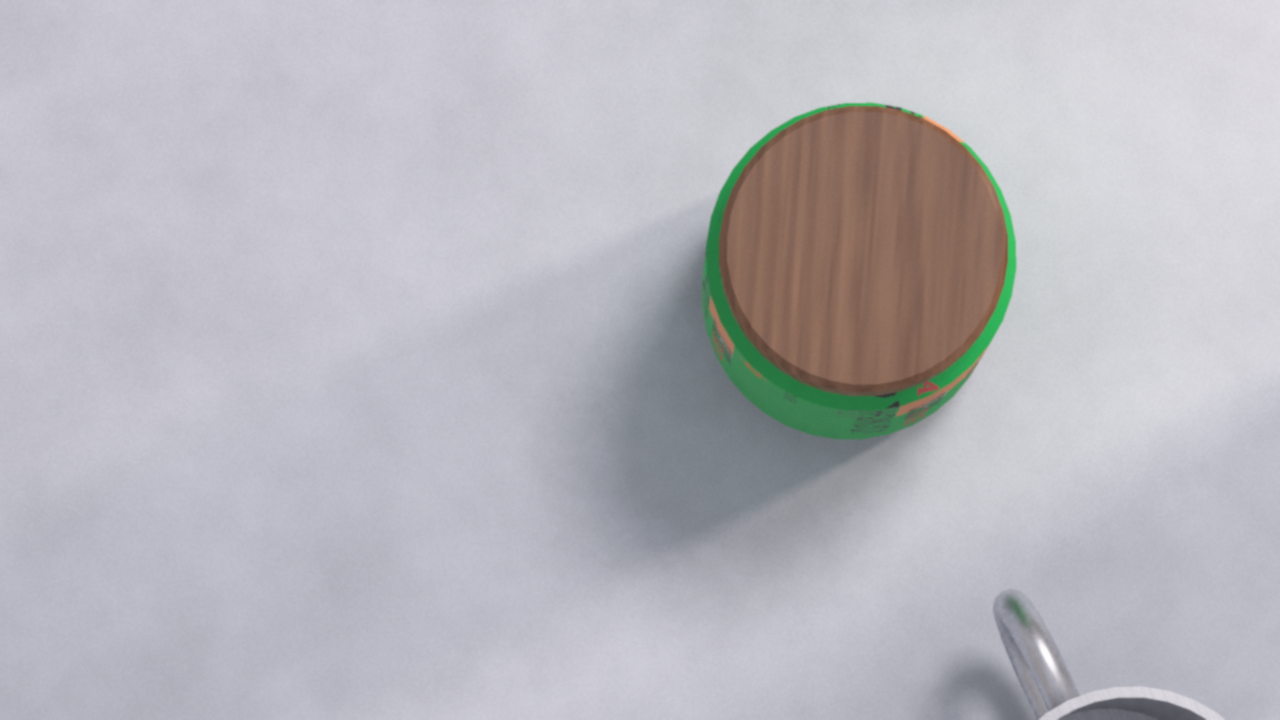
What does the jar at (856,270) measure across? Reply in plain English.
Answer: Maybe 0.09 m.
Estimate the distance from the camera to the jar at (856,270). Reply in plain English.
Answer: Estimated at 1.60 m.
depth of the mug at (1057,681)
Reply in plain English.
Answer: It's about 1.63 m away.
